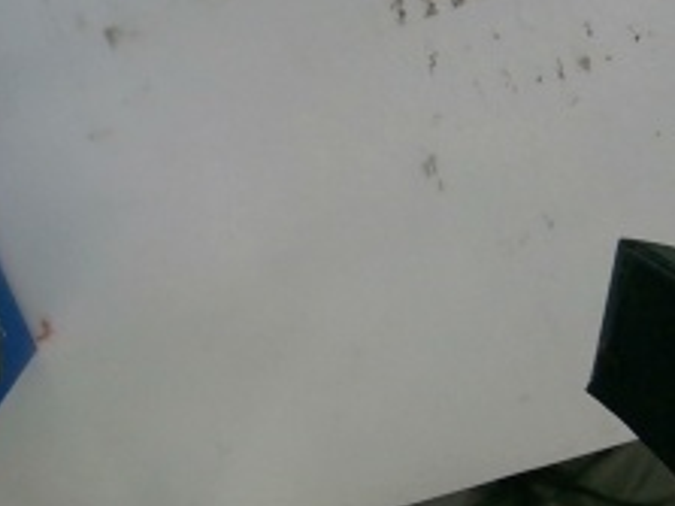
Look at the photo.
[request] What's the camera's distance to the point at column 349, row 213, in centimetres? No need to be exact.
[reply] Around 29 cm
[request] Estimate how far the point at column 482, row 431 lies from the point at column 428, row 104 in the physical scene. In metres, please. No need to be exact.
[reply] Around 0.16 m
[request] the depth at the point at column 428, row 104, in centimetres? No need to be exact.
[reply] Around 28 cm
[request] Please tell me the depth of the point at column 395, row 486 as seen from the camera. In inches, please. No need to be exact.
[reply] Around 13 in
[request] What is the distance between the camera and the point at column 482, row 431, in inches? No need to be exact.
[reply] Around 13 in
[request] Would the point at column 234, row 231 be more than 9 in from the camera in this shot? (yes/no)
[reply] Yes
